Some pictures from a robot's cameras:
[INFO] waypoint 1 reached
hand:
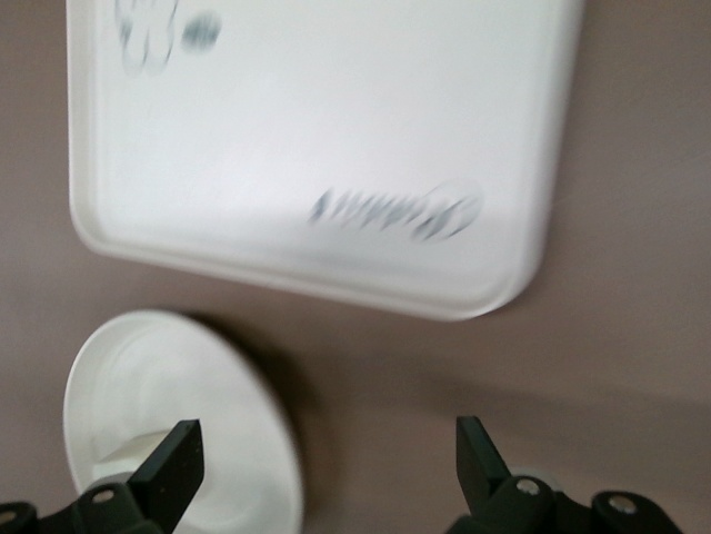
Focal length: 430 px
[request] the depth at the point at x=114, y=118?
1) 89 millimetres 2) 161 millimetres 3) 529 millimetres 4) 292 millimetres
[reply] 4
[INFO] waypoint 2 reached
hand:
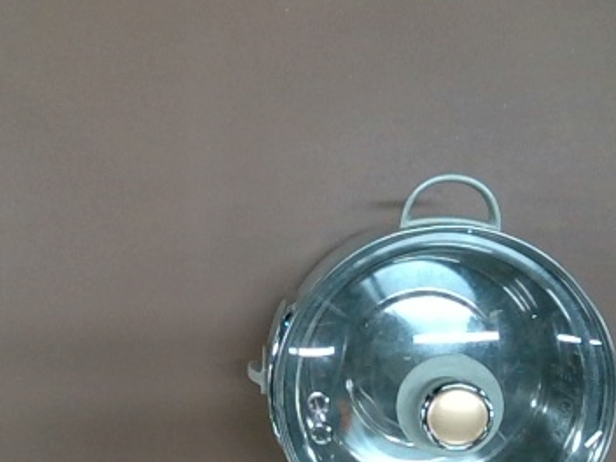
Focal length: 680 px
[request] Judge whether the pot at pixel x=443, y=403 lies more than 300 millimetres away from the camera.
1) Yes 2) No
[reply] 1
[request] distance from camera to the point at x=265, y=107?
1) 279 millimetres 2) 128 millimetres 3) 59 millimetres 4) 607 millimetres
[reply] 4
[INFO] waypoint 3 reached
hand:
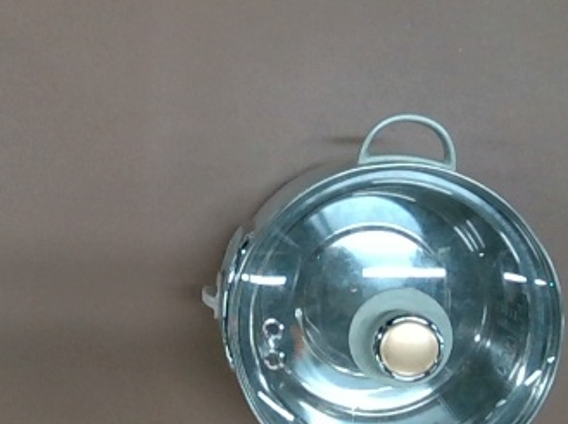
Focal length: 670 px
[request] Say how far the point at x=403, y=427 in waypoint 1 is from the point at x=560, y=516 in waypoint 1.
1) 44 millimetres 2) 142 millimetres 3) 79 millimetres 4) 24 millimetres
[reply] 2
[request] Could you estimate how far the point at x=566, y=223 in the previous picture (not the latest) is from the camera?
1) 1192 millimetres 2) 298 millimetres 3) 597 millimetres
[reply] 3
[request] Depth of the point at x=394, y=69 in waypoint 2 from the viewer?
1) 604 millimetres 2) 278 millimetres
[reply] 1
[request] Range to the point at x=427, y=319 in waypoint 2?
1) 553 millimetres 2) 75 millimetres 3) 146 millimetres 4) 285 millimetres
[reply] 1
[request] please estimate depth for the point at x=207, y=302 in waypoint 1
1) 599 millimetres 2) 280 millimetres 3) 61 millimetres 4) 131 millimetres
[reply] 2
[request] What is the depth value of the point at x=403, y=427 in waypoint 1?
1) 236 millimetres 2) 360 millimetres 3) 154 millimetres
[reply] 1
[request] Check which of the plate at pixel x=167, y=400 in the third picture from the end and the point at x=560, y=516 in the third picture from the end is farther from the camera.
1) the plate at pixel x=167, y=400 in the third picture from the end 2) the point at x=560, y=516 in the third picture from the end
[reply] 1
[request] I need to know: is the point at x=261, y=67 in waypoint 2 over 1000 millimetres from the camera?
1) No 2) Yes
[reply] 1
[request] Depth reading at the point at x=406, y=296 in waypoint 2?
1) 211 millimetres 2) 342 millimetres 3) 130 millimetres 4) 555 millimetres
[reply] 4
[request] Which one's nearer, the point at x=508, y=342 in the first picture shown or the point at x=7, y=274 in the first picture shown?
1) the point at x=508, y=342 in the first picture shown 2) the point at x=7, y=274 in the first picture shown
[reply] 1
